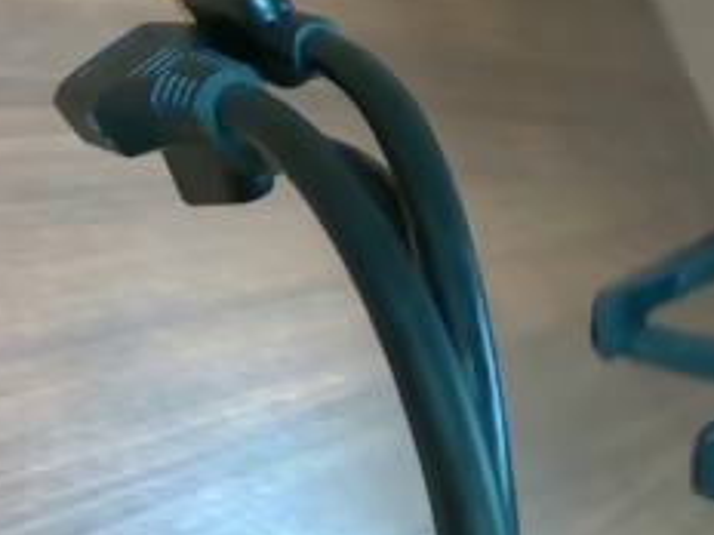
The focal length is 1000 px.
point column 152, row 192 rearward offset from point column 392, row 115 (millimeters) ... 347
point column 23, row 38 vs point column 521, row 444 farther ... point column 521, row 444
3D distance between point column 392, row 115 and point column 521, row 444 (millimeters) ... 478
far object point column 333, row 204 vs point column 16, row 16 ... point column 16, row 16
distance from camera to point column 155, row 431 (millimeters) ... 408
